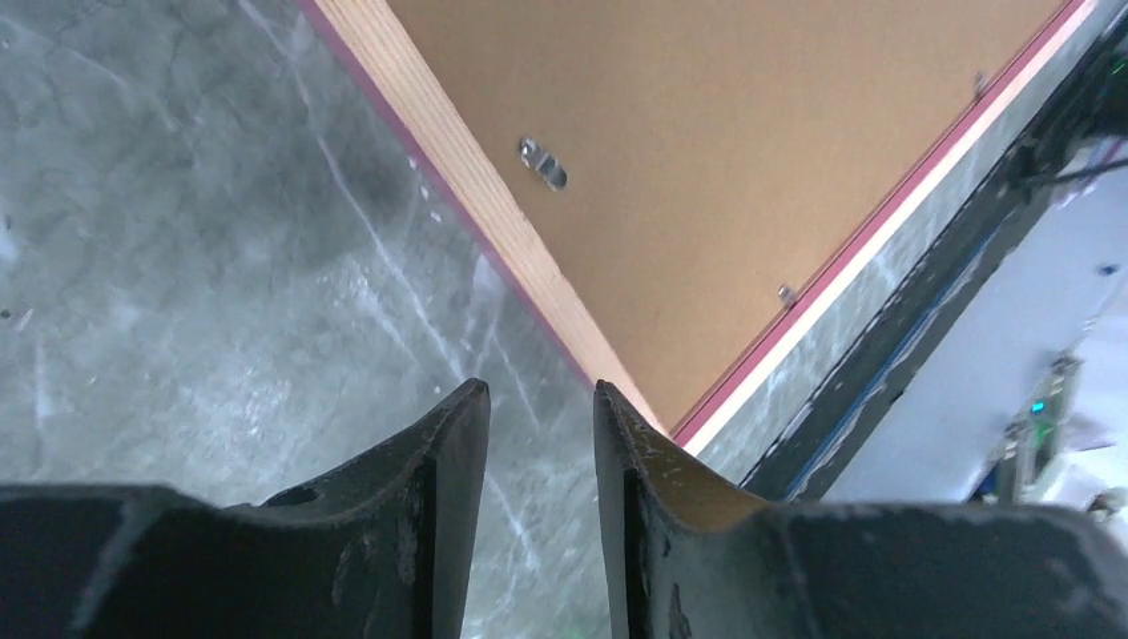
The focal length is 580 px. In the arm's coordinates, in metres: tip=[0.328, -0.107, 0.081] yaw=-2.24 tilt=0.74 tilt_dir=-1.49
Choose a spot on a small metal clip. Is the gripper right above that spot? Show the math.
Small metal clip: pixel (538, 159)
Spot straight below the gripper: (431, 301)
Gap right in the image ≈ 0.039 m
Gap up in the image ≈ 0.049 m
Image right, in the arm's axes = (cos(yaw), sin(yaw)) = (cos(-2.24), sin(-2.24)) = (-0.620, -0.784)
Image up, in the arm's axes = (-sin(yaw), cos(yaw)) = (0.784, -0.620)
Move = gap right × image right + gap up × image up = 0.039 × (-0.620, -0.784) + 0.049 × (0.784, -0.620) = (0.014, -0.061) m
Goal = tip + move = (0.328, -0.107) + (0.014, -0.061) = (0.342, -0.168) m
Distance to move = √(0.014² + (-0.061)²) = 0.063 m
Lined up (within 0.02 m)? 0.063 ≥ 0.02, so no
